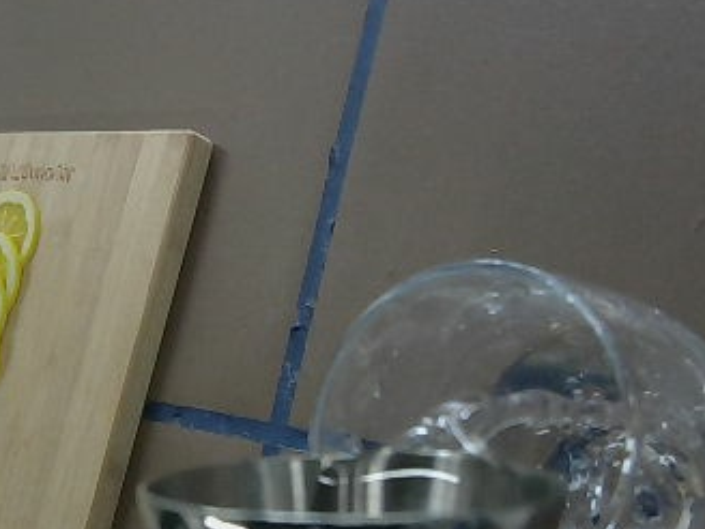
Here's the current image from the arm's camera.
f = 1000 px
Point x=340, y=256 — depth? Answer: 45.4cm
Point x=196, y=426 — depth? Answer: 46.9cm
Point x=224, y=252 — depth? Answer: 49.3cm
